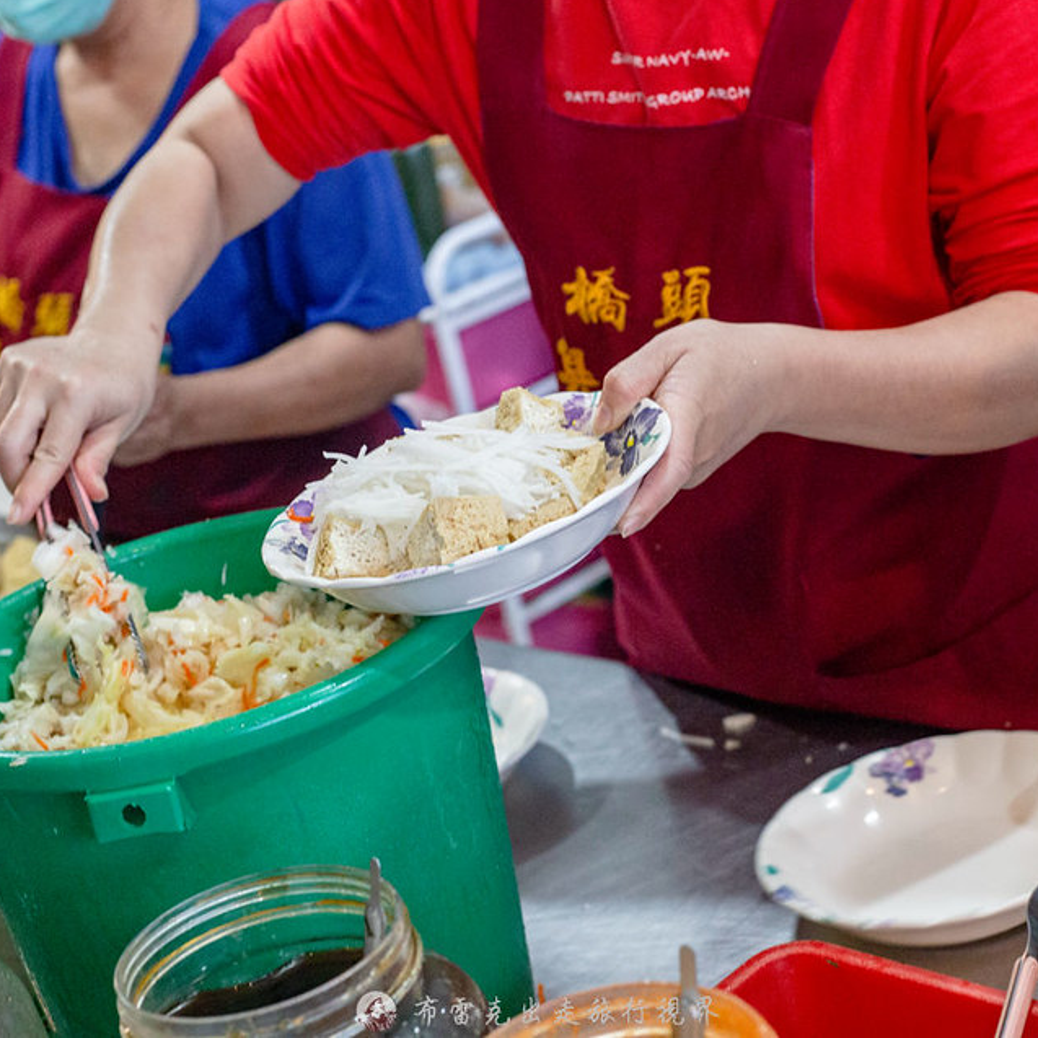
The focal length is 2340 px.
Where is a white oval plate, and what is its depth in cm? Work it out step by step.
Position in the image: (486, 562)
Opposite edges: (279, 579), (665, 445)
Size in the image = √((665 - 279)² + (579 - 445)²) = 409 px
Actual size ≈ 19.6 cm
Depth = focal length × actual size / size in the image = 2340 × 19.6 / 409 = 112.1 cm
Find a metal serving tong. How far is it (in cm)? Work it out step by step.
Position in the image: (96, 546)
Opposite edges: (65, 471), (140, 670)
Size in the image = √((140 - 65)² + (670 - 471)²) = 213 px
Actual size ≈ 11.9 cm
Depth = focal length × actual size / size in the image = 2340 × 11.9 / 213 = 130.7 cm
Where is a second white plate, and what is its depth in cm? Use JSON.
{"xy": [941, 836], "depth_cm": 131.2}
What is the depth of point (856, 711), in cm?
150.2
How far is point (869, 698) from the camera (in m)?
1.495
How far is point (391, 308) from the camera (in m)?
1.947
